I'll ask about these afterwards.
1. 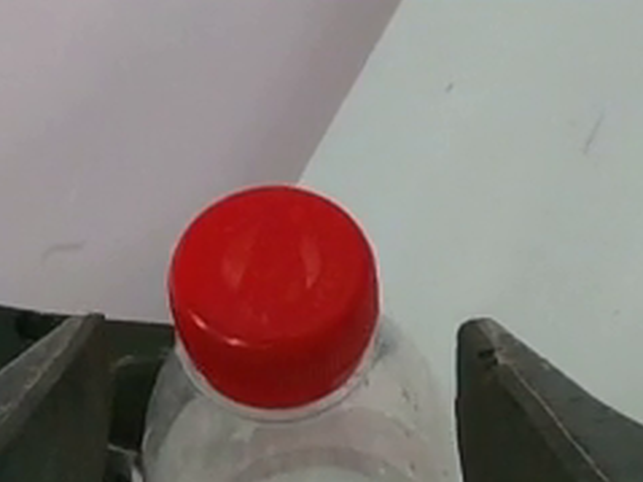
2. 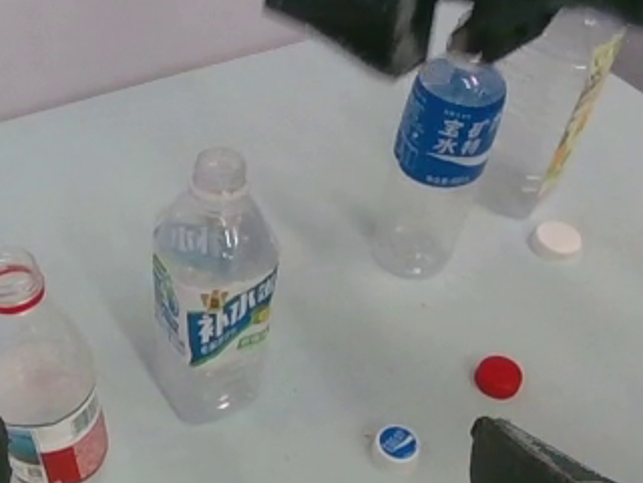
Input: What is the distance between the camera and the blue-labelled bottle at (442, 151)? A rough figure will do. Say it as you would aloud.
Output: Fifty-three centimetres
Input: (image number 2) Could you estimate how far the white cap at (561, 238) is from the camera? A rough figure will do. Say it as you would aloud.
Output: Sixty-six centimetres
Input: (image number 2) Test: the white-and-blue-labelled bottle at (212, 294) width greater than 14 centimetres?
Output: No
